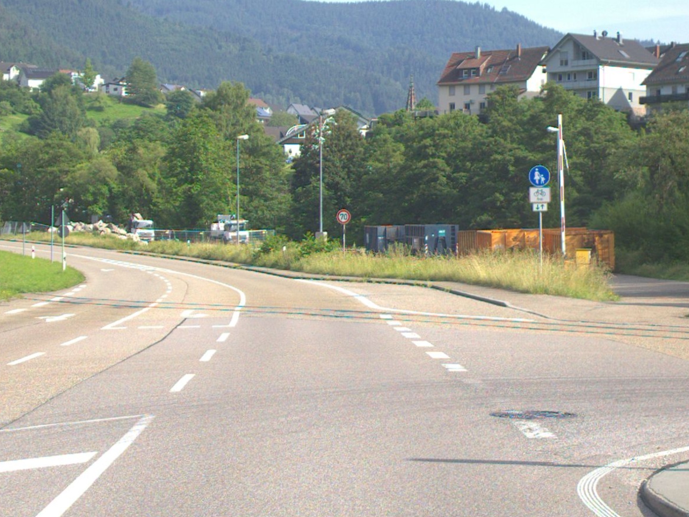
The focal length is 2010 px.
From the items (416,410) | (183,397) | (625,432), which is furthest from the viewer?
(183,397)

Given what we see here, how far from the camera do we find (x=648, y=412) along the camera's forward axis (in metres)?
18.3

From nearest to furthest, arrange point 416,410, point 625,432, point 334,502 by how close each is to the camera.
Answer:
point 334,502 < point 625,432 < point 416,410

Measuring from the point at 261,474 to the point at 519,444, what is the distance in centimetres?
277

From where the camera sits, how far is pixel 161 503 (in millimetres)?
11706

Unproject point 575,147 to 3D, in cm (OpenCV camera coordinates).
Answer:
(753, -358, 6569)

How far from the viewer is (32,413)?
722 inches

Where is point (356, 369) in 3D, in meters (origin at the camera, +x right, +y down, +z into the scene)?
(0.14, 1.32, 24.04)

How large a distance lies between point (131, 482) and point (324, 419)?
15.8ft

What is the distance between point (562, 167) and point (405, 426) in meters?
41.6

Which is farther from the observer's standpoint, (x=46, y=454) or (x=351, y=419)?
(x=351, y=419)

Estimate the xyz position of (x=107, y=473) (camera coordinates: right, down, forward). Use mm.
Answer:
(-1553, 1399, 13184)

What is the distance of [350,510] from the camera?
37.5ft

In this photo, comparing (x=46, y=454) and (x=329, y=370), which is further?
(x=329, y=370)

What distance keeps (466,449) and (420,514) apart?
12.4 feet

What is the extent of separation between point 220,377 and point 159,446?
7472mm

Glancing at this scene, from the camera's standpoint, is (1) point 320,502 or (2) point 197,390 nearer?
(1) point 320,502

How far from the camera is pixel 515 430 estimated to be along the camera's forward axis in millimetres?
16316

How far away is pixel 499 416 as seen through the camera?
1759cm

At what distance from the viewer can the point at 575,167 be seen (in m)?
57.7

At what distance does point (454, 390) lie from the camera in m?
20.8

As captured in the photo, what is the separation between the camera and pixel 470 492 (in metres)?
12.1

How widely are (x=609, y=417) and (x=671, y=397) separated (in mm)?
2504
